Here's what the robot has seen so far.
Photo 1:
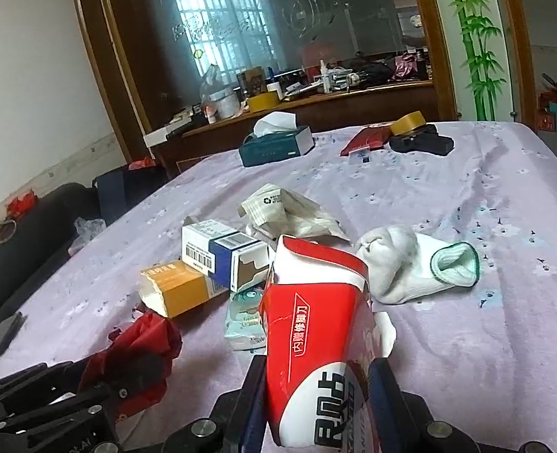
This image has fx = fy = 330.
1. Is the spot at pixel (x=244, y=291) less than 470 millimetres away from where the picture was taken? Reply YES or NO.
YES.
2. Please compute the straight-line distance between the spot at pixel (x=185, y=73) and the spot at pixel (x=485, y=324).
1612 millimetres.
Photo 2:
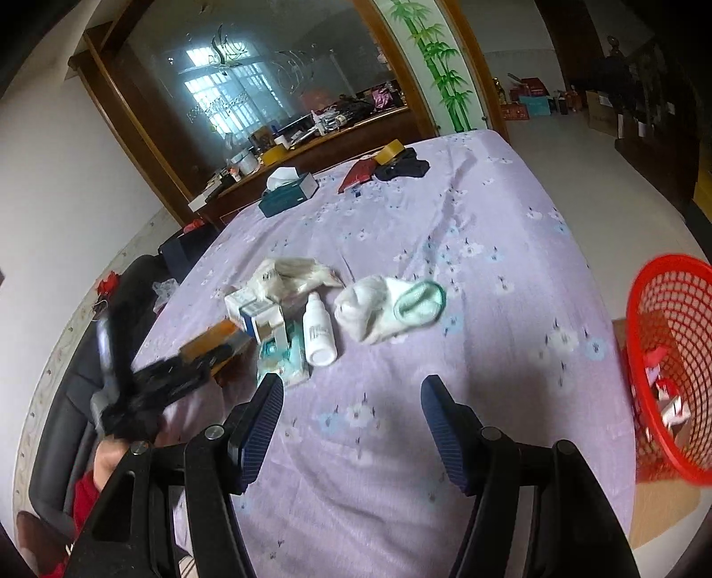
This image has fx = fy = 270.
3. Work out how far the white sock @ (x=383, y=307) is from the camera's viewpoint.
241 millimetres.
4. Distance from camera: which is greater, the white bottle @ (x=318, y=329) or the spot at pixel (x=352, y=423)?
The white bottle @ (x=318, y=329).
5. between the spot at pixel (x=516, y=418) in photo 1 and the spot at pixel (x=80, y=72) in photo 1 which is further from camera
The spot at pixel (x=80, y=72) in photo 1.
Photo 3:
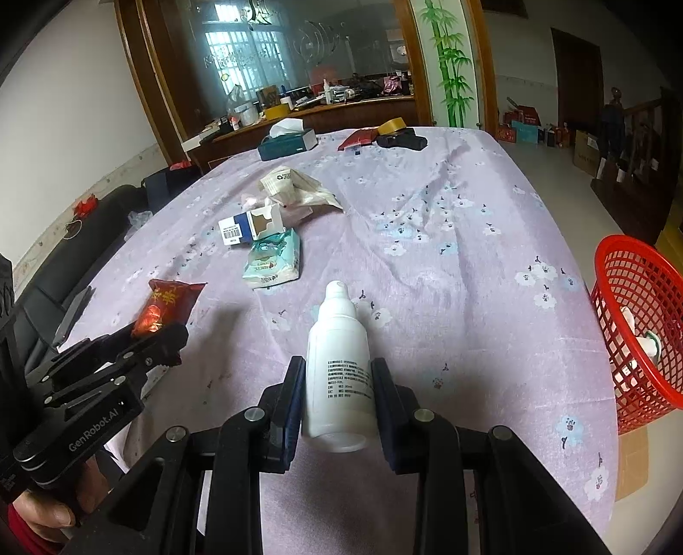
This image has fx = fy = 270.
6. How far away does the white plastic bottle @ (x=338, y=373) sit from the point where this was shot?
101 millimetres.
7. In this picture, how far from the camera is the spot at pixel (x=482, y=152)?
442 millimetres.
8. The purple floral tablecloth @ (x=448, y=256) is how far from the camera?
235 millimetres.
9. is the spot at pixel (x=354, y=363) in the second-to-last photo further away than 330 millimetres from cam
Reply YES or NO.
NO.
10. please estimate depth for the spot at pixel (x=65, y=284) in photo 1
515 millimetres.
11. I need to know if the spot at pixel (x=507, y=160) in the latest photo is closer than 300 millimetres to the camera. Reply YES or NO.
NO.
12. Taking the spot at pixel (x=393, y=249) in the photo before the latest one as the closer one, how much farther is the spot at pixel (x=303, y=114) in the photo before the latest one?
573 millimetres.
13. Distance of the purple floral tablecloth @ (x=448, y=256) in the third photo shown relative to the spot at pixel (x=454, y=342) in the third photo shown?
96 millimetres.
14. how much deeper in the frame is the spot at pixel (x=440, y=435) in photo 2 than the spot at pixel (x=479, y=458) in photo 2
22 millimetres.
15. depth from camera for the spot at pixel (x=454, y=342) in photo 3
167 millimetres.
